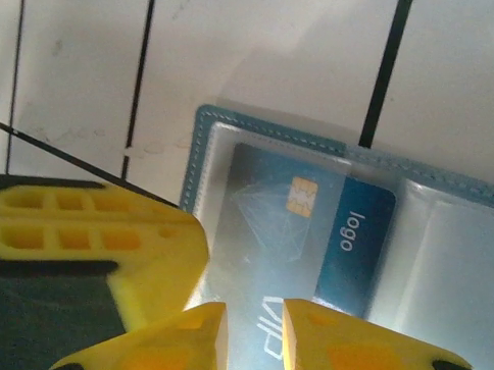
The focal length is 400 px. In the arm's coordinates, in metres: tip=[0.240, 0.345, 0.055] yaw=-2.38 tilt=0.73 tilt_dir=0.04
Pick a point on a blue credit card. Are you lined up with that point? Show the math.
Blue credit card: at (302, 227)
Where the gripper would land if lowered straight down: (315, 285)
Offset right in the image ≈ -0.003 m
Offset up in the image ≈ 0.017 m
Image right, in the arm's axes = (cos(yaw), sin(yaw)) = (cos(-2.38), sin(-2.38)) = (-0.724, -0.690)
Image up, in the arm's axes = (-sin(yaw), cos(yaw)) = (0.690, -0.724)
Move = offset right × image right + offset up × image up = -0.003 × (-0.724, -0.690) + 0.017 × (0.690, -0.724) = (0.014, -0.010) m
New position = tip + move = (0.240, 0.345) + (0.014, -0.010) = (0.254, 0.335) m
Length of the move = √(0.014² + (-0.010)²) = 0.017 m
Lined up (within 0.02 m)? 0.017 < 0.02, so yes
